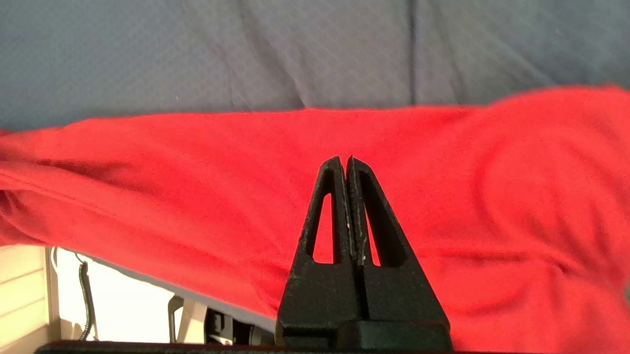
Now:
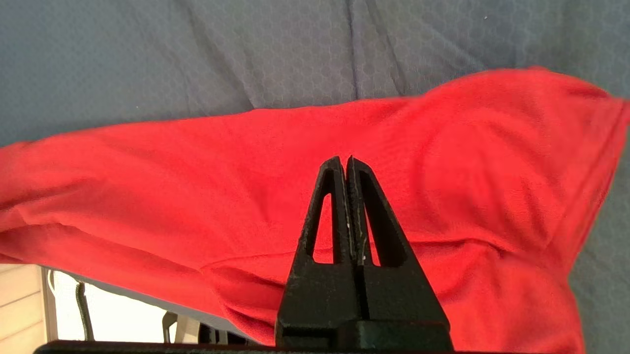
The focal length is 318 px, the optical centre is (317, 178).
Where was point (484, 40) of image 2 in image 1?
[554, 54]
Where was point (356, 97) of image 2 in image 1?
[412, 103]
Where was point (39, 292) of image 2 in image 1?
[42, 268]
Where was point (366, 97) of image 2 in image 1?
[424, 103]
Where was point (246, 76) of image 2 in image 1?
[296, 74]
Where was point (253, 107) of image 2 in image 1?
[303, 106]
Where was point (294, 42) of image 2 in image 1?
[350, 42]
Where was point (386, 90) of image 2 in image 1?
[444, 98]
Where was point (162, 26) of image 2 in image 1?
[210, 16]
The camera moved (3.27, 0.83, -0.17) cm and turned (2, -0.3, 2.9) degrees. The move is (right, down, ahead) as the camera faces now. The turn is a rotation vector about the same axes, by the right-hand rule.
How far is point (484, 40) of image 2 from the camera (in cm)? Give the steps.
Match in image 1: (554, 54)
Lens distortion: small
Corrected for the turn = (554, 54) rotated by (-2, 0.3, -2.9) degrees = (547, 54)
Disparity in x = 547 - 484 = 63 px
Pixels from centre = 547 - 317 = 230 px
Depth = (focal length · move right - pixels from centre · move ahead) / disparity = (318 · 3.27 - 230 · (-0.17)) / 63 = (1039.86 - (-39.1)) / 63 = 1078.96 / 63 = 17.1 cm
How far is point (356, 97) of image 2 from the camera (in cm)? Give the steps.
Match in image 1: (412, 103)
Lens distortion: small
Corrected for the turn = (412, 103) rotated by (-2, 0.3, -2.9) degrees = (409, 110)
Disparity in x = 409 - 356 = 53 px
Pixels from centre = 409 - 317 = 92 px
Depth = (focal length · move right - pixels from centre · move ahead) / disparity = (318 · 3.27 - 92 · (-0.17)) / 53 = (1039.86 - (-15.64)) / 53 = 1055.5 / 53 = 19.9 cm
